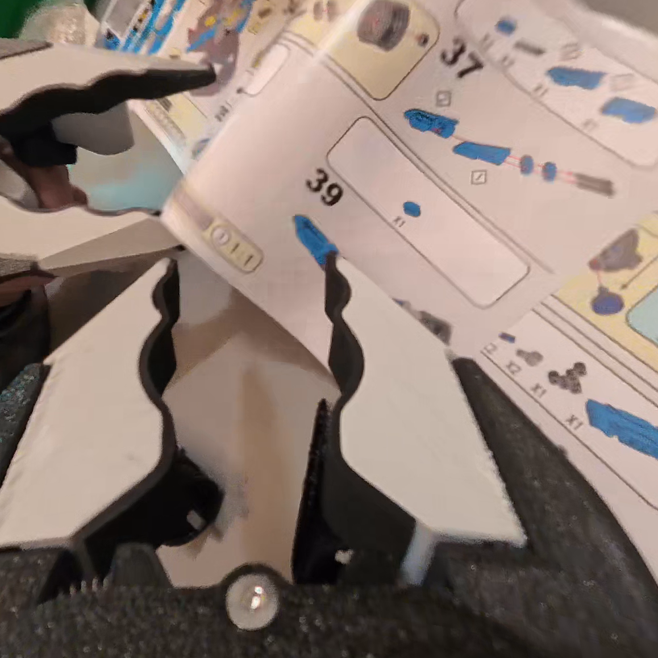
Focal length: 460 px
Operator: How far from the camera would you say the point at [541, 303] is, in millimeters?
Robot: It's about 141 millimeters away.
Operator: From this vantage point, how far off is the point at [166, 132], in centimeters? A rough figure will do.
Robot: Maybe 27 centimeters.
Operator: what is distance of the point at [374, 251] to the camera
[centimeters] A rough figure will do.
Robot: 16 centimeters, roughly.
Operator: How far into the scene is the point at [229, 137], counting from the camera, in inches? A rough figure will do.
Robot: 6 inches, roughly.
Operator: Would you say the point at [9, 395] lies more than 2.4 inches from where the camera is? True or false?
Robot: true
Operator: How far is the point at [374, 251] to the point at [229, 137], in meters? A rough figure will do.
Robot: Around 0.06 meters, point to point.
